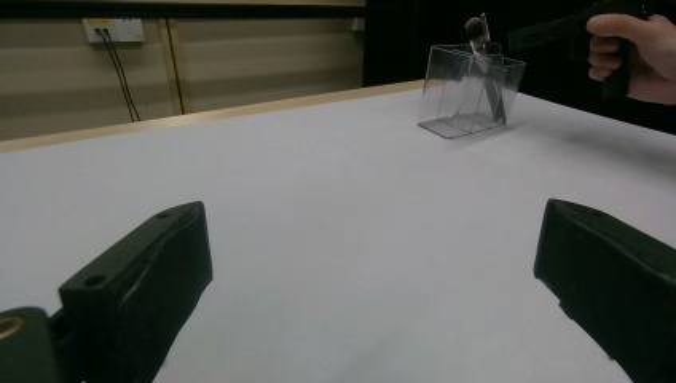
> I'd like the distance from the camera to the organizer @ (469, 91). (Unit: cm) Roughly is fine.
41 centimetres
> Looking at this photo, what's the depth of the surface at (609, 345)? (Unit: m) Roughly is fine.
0.07 metres
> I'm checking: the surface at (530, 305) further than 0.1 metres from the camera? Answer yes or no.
Yes
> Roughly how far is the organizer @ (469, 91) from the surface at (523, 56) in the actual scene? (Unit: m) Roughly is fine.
0.67 metres
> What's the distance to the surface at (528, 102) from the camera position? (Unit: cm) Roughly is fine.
58 centimetres
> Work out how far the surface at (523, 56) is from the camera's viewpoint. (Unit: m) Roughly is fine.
0.93 metres
